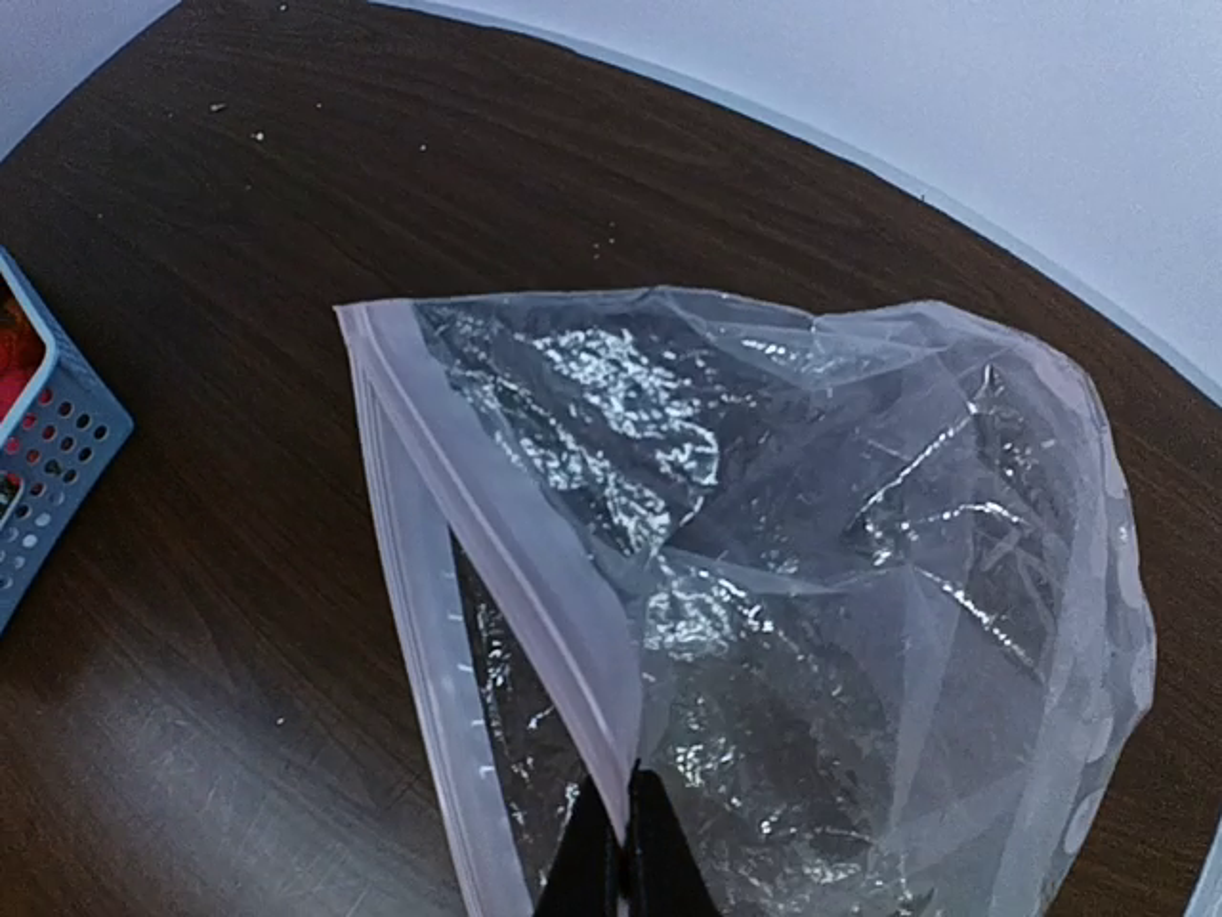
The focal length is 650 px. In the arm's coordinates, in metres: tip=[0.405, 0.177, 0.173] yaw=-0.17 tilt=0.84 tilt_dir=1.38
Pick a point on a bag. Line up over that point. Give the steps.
Bag: pixel (774, 554)
Where the gripper would land: (622, 760)
Error right in the picture ~ 0.067 m
Error up in the picture ~ 0.087 m
Picture right, in the arm's axes = (cos(yaw), sin(yaw)) = (cos(-0.17), sin(-0.17)) = (0.986, -0.169)
Picture up, in the arm's axes = (-sin(yaw), cos(yaw)) = (0.169, 0.986)
Move = error right * picture right + error up * picture up = 0.067 * (0.986, -0.169) + 0.087 * (0.169, 0.986) = (0.081, 0.074) m
New position = tip + move = (0.405, 0.177) + (0.081, 0.074) = (0.486, 0.251) m
Distance to move = sqrt(0.081**2 + 0.074**2) = 0.110 m
Lined up before the move (within 0.02 m)? 0.110 >= 0.02, so no
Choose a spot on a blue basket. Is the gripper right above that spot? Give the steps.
Blue basket: pixel (65, 428)
Where the gripper would land: (622, 760)
Error right in the picture ~ -0.270 m
Error up in the picture ~ 0.124 m
Picture right, in the arm's axes = (cos(yaw), sin(yaw)) = (cos(-0.17), sin(-0.17)) = (0.986, -0.169)
Picture up, in the arm's axes = (-sin(yaw), cos(yaw)) = (0.169, 0.986)
Move = error right * picture right + error up * picture up = -0.270 * (0.986, -0.169) + 0.124 * (0.169, 0.986) = (-0.245, 0.168) m
New position = tip + move = (0.405, 0.177) + (-0.245, 0.168) = (0.160, 0.345) m
Distance to move = sqrt((-0.245)**2 + 0.168**2) = 0.297 m
Lined up (within 0.02 m)? 0.297 >= 0.02, so no
